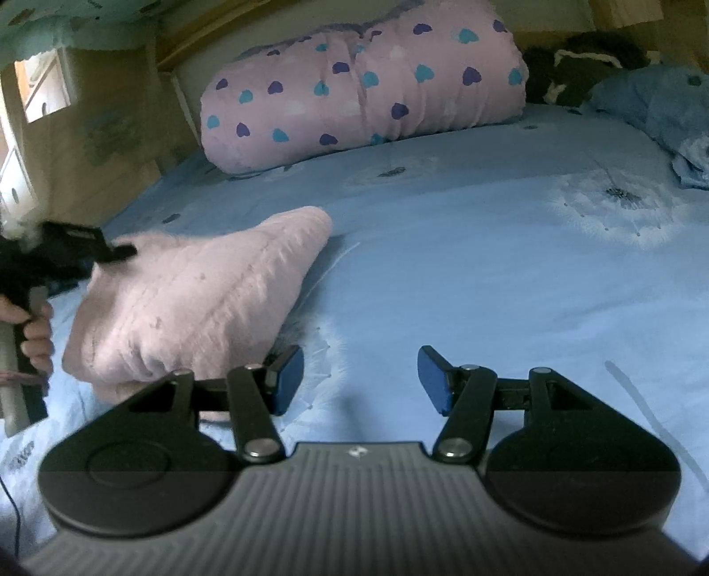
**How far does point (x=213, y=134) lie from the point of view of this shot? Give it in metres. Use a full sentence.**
In this image, the depth of point (x=213, y=134) is roughly 0.790m.

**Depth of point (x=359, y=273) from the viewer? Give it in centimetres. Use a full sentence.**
The range from the camera to point (x=359, y=273) is 29.2cm.

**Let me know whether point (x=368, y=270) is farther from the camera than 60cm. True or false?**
false

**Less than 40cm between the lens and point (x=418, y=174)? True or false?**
false

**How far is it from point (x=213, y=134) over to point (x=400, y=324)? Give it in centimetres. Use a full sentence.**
Point (x=213, y=134) and point (x=400, y=324) are 83.0cm apart.

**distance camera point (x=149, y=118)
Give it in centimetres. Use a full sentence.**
Point (x=149, y=118) sits 114.3cm from the camera.

